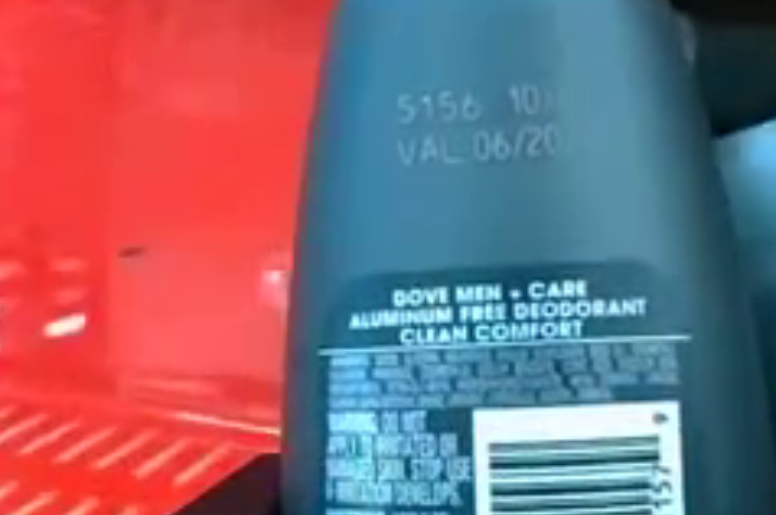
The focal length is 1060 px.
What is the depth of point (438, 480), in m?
0.078
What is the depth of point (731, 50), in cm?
15.3
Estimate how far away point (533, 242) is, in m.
0.080
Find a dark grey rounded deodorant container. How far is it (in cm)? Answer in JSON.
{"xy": [500, 369], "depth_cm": 7.9}
